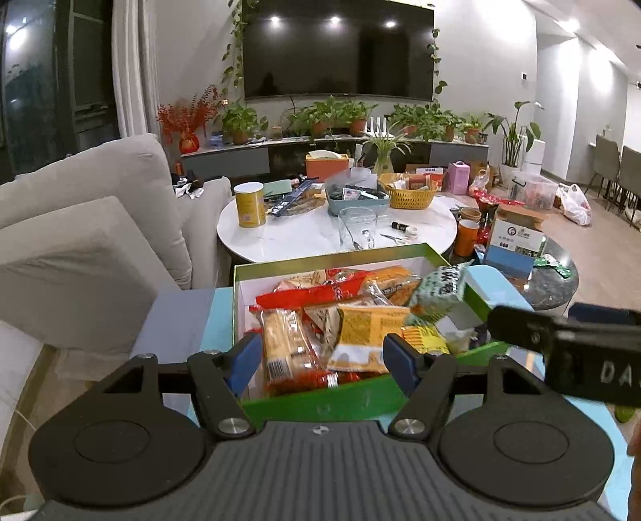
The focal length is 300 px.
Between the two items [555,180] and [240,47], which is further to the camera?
[555,180]

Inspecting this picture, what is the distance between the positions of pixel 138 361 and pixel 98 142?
7.182 feet

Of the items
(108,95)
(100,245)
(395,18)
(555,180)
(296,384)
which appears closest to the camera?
(296,384)

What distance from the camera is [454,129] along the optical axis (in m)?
2.186

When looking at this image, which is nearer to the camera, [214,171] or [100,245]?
[100,245]

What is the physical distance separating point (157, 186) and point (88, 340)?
474 millimetres

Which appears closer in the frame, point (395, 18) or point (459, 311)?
point (459, 311)

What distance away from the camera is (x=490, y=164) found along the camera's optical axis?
8.196 ft

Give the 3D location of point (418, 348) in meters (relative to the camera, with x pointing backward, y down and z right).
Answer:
(-0.281, 0.079, 0.097)

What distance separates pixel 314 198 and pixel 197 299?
638 mm

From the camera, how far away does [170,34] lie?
1.582m

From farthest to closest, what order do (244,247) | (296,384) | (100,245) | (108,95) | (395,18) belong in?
(395,18)
(108,95)
(244,247)
(100,245)
(296,384)

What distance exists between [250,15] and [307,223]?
2.011 m

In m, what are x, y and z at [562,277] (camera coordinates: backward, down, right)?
(-0.740, 0.027, 0.788)

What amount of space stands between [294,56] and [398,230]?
75.25 inches

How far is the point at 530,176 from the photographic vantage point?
2105 millimetres

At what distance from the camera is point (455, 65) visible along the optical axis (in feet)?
6.707

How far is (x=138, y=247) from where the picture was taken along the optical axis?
410 millimetres

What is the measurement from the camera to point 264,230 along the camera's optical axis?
0.831 m

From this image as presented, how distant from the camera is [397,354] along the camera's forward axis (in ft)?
0.386

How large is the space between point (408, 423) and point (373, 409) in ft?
0.704

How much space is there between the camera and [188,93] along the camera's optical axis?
74.05 inches

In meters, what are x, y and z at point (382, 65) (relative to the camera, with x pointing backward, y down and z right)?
(-1.998, -1.654, 0.510)
